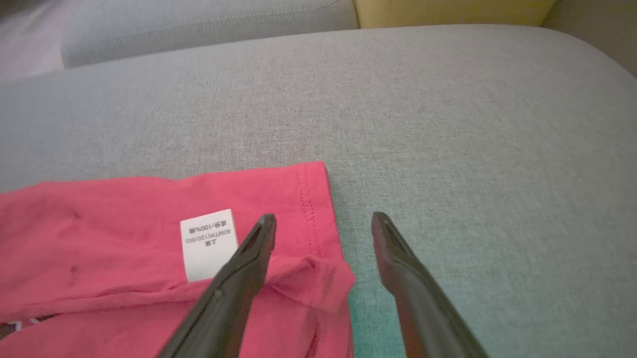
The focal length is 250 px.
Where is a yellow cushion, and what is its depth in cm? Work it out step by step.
Location: (447, 12)
Edges: (357, 14), (547, 14)
Apparent size = 547 - 357 = 190 px
Physical size ≈ 27.6 cm
Depth = focal length · physical size / apparent size = 250 · 27.6 / 190 = 36.3 cm
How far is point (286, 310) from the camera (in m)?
0.132
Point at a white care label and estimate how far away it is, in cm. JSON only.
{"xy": [208, 244], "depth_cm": 14.8}
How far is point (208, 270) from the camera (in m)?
0.140
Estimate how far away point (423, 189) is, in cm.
16.9
